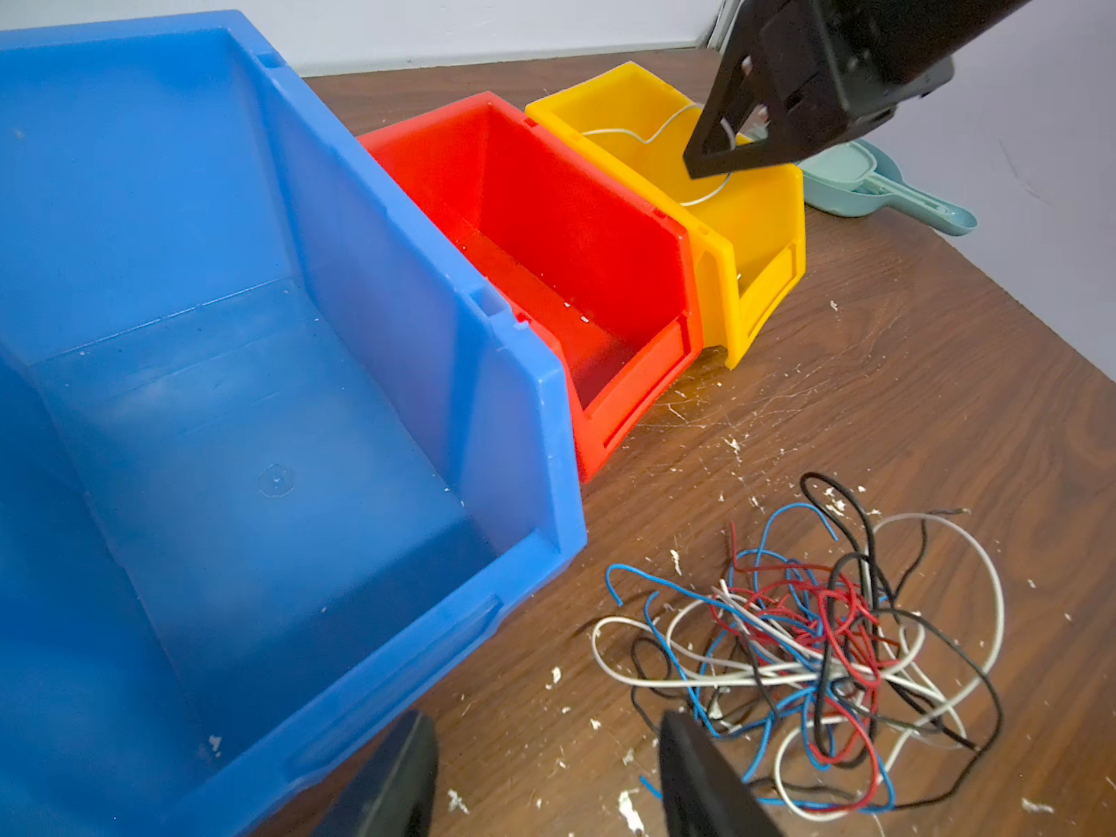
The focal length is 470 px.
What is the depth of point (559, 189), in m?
0.272
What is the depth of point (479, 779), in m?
0.183
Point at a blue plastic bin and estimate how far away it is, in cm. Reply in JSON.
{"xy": [227, 472], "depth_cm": 21.8}
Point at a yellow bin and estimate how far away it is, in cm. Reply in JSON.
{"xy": [621, 117], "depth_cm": 33.9}
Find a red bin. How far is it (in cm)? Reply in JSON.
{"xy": [584, 257], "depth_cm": 28.7}
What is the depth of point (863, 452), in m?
0.315
